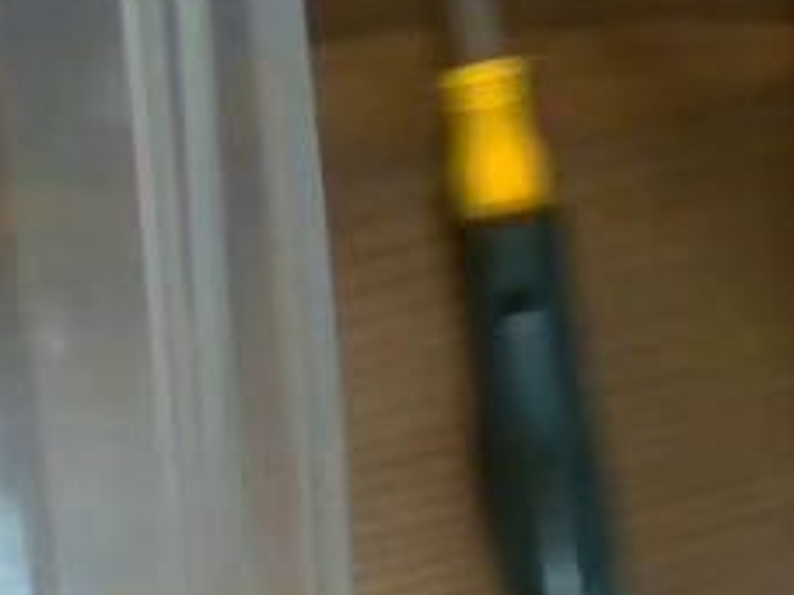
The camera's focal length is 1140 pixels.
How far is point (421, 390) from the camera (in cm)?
19.2
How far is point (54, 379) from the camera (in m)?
0.17
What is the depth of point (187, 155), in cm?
15.6
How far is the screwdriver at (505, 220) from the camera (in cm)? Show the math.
Physical size ~ 1.5 cm
Opposite edges: (458, 229), (555, 212)
Size in the image = sqrt((555 - 458)**2 + (229 - 212)**2) = 98 px
Distance = focal length * physical size / size in the image = 1140 * 1.5 / 98 = 17.4 cm
